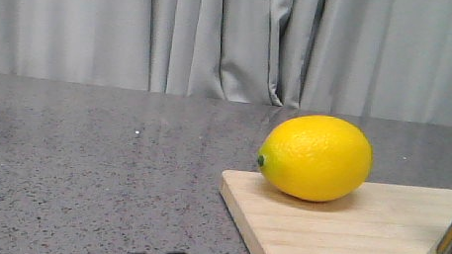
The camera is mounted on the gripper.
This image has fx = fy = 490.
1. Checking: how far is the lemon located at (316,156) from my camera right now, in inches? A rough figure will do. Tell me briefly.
Along the camera's viewing axis, the lemon located at (316,156) is 14 inches out.
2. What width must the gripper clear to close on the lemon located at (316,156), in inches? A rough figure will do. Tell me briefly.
The span of the lemon located at (316,156) from edge to edge is 3 inches.
